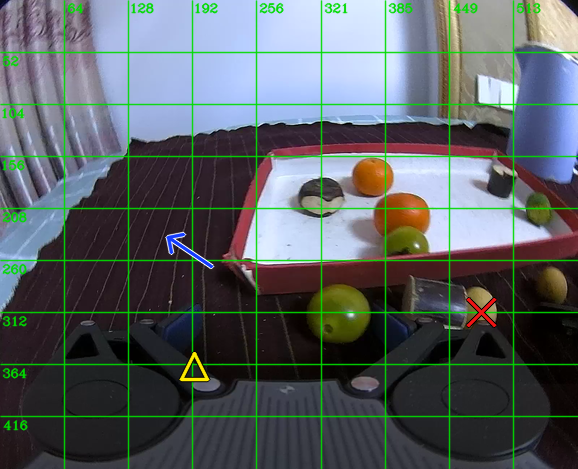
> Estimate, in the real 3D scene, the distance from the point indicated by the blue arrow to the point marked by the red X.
0.258 m.
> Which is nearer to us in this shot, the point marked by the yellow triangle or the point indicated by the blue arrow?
The point marked by the yellow triangle.
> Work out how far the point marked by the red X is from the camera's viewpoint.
0.117 m.
